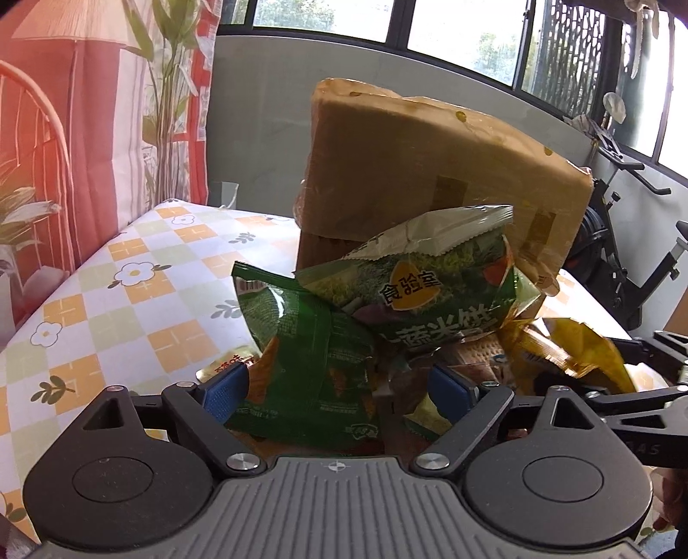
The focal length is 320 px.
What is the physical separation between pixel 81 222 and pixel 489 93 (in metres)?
1.728

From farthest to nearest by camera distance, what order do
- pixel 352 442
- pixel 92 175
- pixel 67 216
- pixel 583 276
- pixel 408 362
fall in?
pixel 583 276 > pixel 92 175 > pixel 67 216 > pixel 408 362 > pixel 352 442

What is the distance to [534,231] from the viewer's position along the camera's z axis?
0.277 metres

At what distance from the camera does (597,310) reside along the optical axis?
1.612 ft

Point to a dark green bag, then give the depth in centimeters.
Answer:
(310, 344), 20.1 centimeters

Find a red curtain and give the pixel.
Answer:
[43, 151]

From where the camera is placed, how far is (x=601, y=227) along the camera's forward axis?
120.4 centimetres

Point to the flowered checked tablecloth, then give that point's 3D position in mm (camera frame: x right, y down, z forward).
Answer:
(129, 301), at (-228, 12, 300)

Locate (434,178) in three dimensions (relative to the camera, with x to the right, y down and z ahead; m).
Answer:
(0.082, -0.094, 0.251)

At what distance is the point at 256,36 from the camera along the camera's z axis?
106.6 cm

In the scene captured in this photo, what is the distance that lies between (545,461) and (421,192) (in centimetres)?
24.1

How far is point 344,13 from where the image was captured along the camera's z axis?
1141mm

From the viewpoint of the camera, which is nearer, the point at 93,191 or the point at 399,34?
the point at 93,191

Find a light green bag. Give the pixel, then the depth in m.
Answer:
(430, 275), 0.186 m

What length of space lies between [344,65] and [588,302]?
1.322m

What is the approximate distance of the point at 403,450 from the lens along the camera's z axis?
201mm

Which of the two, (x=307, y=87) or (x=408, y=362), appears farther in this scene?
(x=307, y=87)

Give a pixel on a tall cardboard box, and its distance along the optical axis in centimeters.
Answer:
(430, 172), 24.9 centimeters

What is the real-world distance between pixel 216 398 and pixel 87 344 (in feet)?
0.776

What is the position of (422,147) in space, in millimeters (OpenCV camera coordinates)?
(69, -116, 236)

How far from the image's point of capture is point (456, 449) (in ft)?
0.206

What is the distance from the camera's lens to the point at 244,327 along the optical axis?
308 mm

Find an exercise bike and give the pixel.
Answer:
[624, 267]
